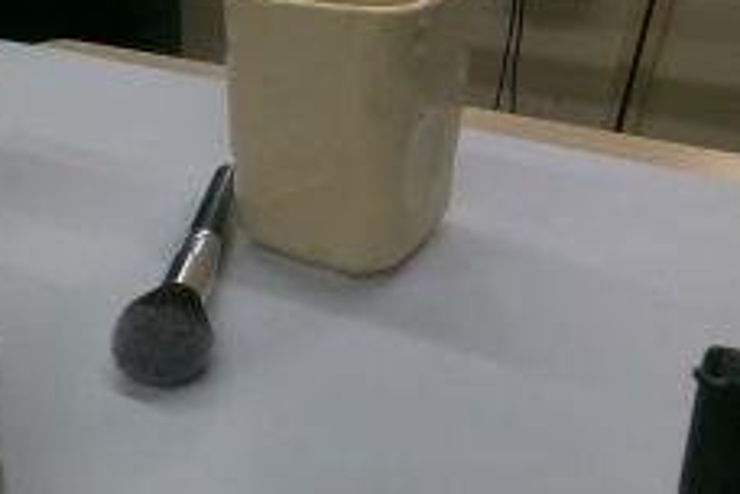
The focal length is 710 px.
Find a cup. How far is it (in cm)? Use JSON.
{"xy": [348, 34], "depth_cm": 24.1}
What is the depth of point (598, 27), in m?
1.332
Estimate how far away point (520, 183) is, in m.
0.376
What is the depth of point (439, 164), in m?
0.296
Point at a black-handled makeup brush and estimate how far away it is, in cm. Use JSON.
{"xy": [163, 333], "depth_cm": 23.8}
